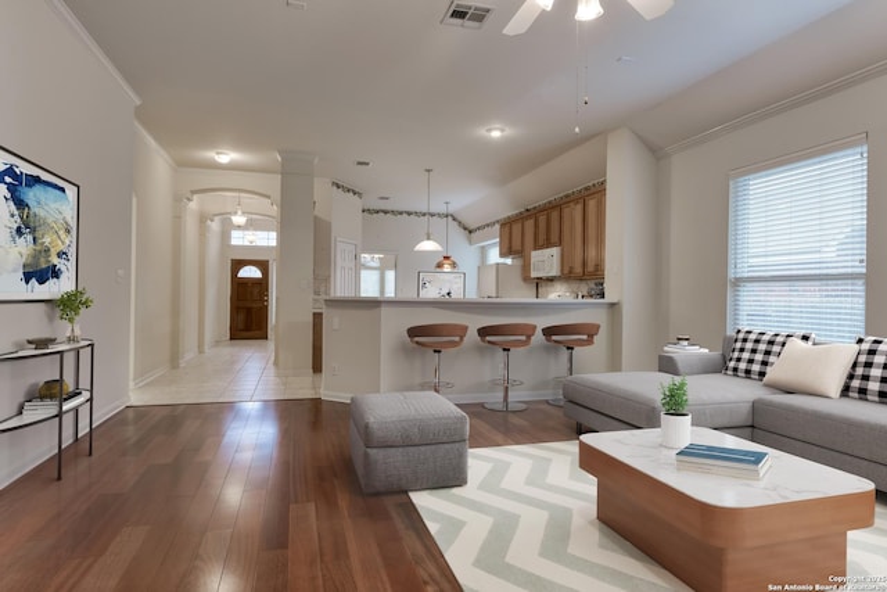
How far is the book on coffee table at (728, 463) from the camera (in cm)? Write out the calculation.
Opposite edges: (676, 454), (768, 466)
Real size ≈ 36.6 cm
Size in the image = √((768 - 676)² + (466 - 454)²) = 93 px
Focal length ≈ 500 px
Distance = focal length · real size / size in the image = 500 · 36.6 / 93 = 196.8 cm
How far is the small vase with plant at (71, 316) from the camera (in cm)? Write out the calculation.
Opposite edges: (74, 288), (74, 342)
Real size ≈ 34.7 cm
Size in the image = 342 - 288 = 54 px
Distance = focal length · real size / size in the image = 500 · 34.7 / 54 = 321.3 cm
